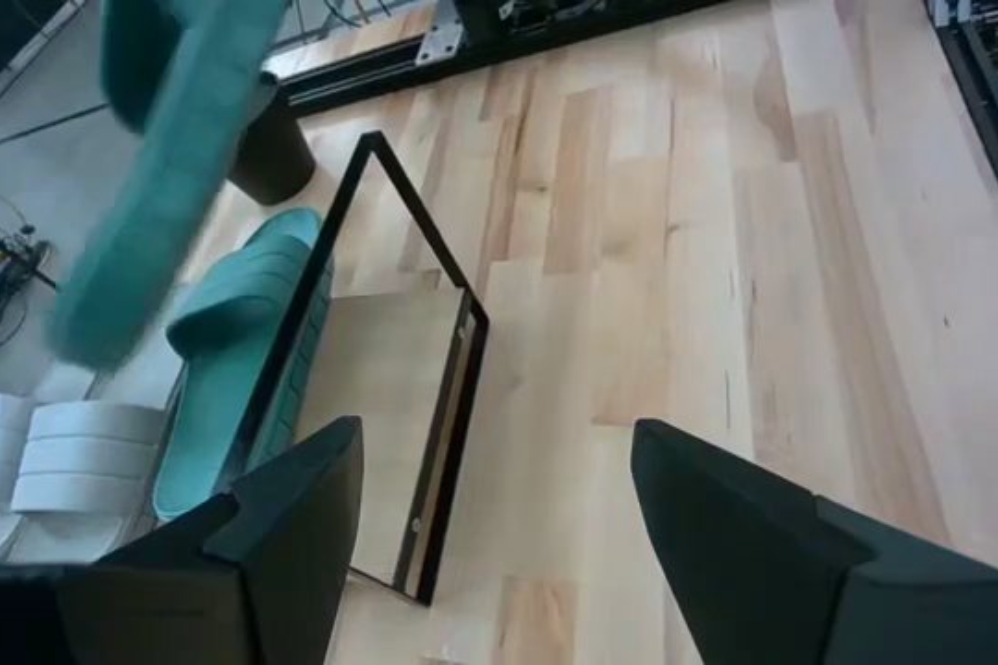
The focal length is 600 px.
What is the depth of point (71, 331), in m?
0.201
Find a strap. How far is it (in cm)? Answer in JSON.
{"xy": [73, 418], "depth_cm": 38.6}
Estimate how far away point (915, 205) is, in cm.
36.1
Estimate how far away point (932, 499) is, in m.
0.277
